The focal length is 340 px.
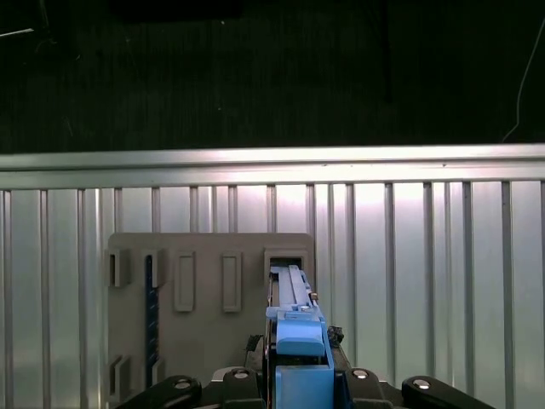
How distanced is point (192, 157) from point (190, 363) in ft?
0.679

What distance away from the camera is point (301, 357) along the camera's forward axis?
0.412 ft

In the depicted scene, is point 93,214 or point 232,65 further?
point 232,65

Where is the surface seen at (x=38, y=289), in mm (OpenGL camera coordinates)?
(-243, -84, -346)

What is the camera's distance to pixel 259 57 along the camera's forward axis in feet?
3.767

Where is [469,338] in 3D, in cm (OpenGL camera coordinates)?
(20.0, -13.2, -33.8)

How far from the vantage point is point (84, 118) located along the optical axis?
1160 mm

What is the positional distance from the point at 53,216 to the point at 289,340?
32.5 centimetres

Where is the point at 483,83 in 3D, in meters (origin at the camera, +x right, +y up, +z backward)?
(0.721, 0.428, -1.139)

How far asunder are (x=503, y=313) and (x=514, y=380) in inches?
2.63

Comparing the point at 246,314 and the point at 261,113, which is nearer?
the point at 246,314

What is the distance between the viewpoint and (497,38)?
1.143 m

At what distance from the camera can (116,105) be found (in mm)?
1158

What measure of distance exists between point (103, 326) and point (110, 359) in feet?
0.108

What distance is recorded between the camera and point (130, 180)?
0.345 m

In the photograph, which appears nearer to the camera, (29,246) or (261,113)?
(29,246)

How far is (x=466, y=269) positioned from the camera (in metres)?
0.338

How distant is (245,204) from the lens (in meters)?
0.343

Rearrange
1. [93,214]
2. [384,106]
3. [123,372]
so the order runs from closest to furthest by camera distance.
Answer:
[123,372] → [93,214] → [384,106]

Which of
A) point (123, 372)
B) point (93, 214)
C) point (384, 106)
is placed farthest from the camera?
point (384, 106)

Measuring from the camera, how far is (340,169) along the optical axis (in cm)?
34.1

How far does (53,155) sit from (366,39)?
1.098m

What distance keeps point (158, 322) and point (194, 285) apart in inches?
2.08
